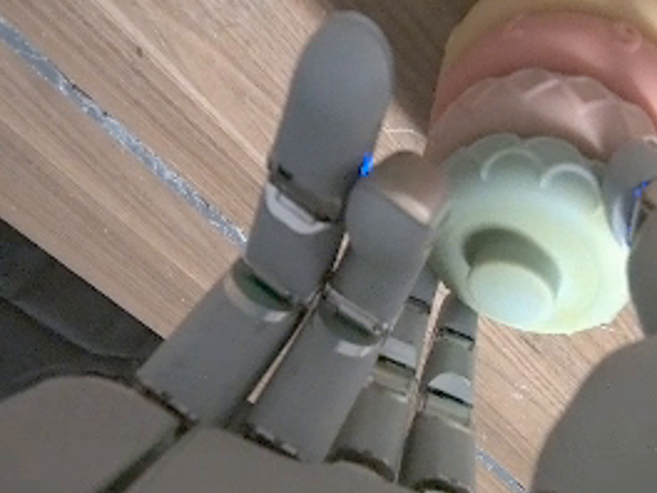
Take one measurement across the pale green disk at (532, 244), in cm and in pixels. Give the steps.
Actual size ≈ 4.5 cm
Opposite edges: (520, 329), (547, 141)
Size in the image = √((547 − 520)² + (329 − 141)²) = 190 px
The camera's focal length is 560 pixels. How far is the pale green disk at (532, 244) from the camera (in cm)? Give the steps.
Depth = focal length × actual size / size in the image = 560 × 4.5 / 190 = 13.3 cm
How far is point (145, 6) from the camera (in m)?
0.231
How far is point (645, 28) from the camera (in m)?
0.143
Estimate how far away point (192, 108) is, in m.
0.269
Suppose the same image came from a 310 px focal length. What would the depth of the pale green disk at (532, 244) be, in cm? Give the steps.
Depth = focal length × actual size / size in the image = 310 × 4.5 / 190 = 7.3 cm
